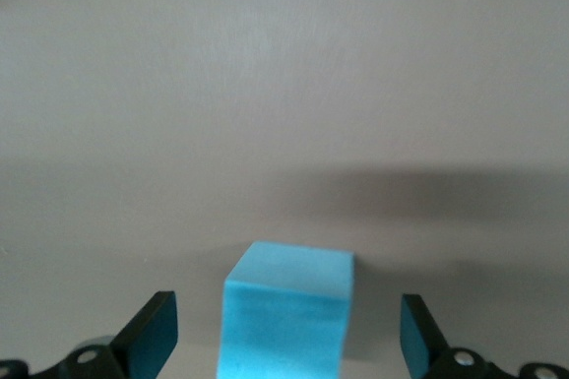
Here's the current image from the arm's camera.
Project the fingertip-to-blue block vector onto the approach axis: how long is it? Tell me briefly. 1.9cm from the fingertips.
What is the lateral distance, with direction, from the gripper tips to the blue block? Tell me briefly. Best guess: 0.3cm left.
